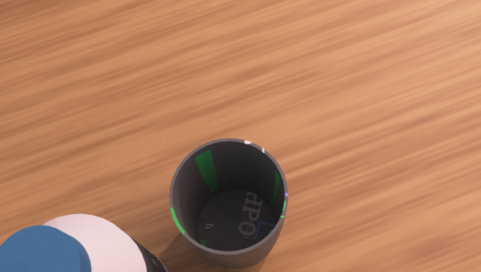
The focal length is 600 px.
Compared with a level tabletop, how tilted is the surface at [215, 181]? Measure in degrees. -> 87
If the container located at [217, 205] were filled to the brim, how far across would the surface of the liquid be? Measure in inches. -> 2
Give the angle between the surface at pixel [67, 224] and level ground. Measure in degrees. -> 62
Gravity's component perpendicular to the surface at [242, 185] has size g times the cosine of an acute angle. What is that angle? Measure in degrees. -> 86
